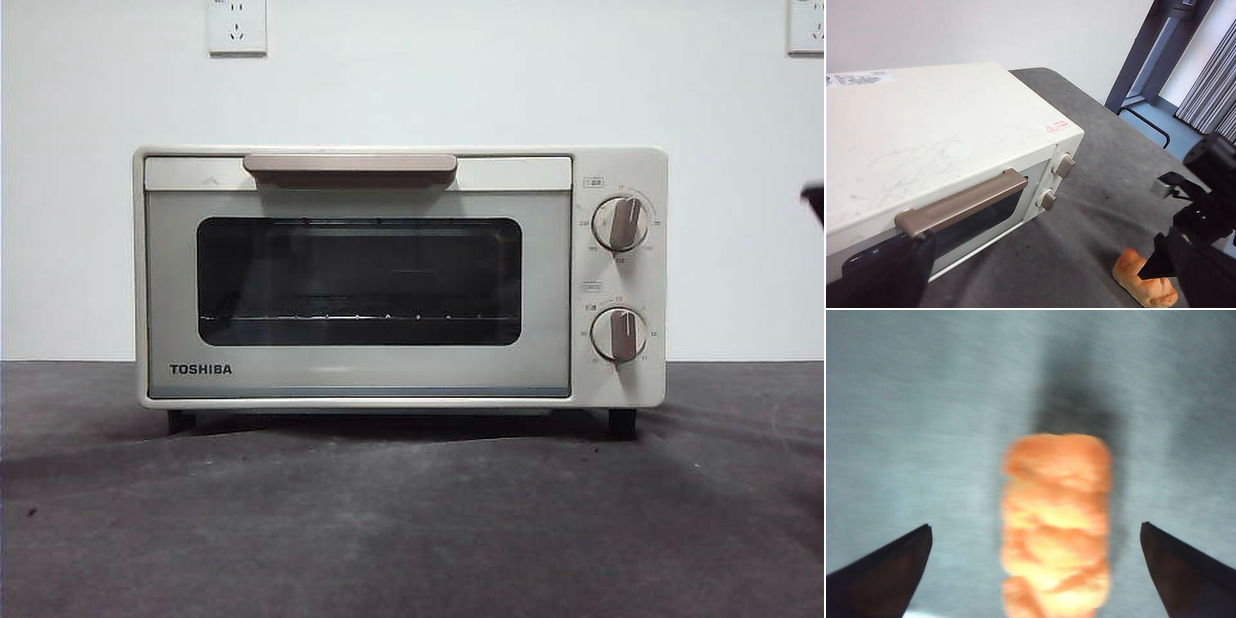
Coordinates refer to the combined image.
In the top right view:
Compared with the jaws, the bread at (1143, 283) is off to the right.
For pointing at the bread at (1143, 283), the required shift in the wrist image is down.
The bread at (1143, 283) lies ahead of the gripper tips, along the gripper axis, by 29 cm.
